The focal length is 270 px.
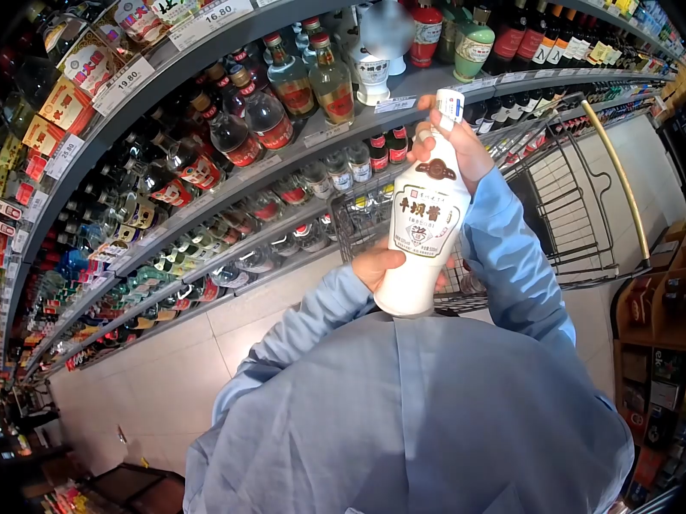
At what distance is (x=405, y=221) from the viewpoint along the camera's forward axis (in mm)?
260

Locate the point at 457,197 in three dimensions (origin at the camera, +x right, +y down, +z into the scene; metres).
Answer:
(0.116, -0.060, 0.246)

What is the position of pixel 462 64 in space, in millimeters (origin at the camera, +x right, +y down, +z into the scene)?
(285, -459, 456)

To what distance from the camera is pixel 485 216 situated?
0.266 metres

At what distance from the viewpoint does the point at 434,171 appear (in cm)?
24.1

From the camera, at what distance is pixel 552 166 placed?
515 millimetres

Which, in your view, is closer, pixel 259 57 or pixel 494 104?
pixel 259 57

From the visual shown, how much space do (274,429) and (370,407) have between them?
0.082 meters

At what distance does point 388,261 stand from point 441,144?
0.136m

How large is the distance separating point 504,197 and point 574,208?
48.6 cm

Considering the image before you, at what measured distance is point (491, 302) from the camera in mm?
322

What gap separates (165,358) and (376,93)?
81.42 inches

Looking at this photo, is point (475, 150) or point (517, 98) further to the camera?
point (517, 98)

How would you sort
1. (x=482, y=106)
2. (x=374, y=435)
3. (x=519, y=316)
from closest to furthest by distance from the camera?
(x=374, y=435) < (x=519, y=316) < (x=482, y=106)

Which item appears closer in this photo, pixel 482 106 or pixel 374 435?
pixel 374 435

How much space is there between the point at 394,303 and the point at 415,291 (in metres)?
0.027

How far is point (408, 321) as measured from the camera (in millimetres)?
272

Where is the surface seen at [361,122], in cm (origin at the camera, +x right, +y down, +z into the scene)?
(4.0, -29.6, 53.0)

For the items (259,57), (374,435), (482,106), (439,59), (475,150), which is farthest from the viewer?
(482,106)

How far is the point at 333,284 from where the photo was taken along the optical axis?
34.7 cm

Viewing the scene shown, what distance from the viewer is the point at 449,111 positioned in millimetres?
225

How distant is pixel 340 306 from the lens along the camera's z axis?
0.347m

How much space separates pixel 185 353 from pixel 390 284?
175.3 cm
